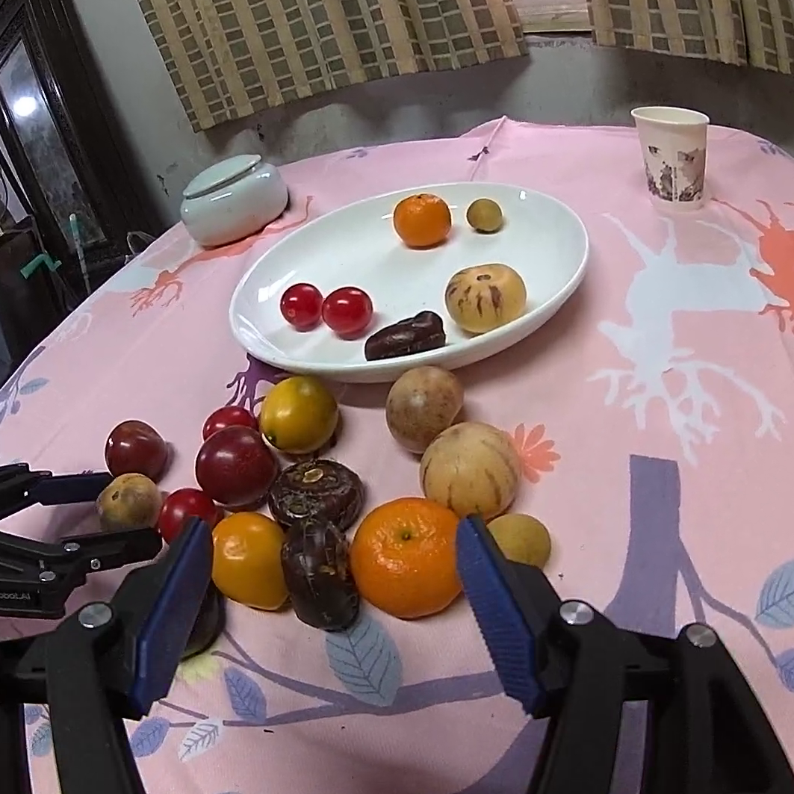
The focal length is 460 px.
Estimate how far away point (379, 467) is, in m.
0.22
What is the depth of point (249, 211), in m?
0.50
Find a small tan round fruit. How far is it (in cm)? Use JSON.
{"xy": [485, 297], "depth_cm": 22.6}
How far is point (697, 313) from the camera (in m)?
0.20
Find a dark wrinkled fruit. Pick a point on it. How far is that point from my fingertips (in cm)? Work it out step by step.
Where the fingertips would meet: pixel (341, 532), depth ≈ 12.9 cm
Dark wrinkled fruit: pixel (315, 564), depth ≈ 15.3 cm
Ahead = object depth − fingertip depth = 15.3 − 12.9 = 2.4 cm
Right of the fingertips ≈ -0.9 cm
Down from the fingertips ≈ 1.8 cm
Distance = √(ahead² + right² + down²) = √(2.4² + (-0.9)² + 1.8²) = 3.1 cm
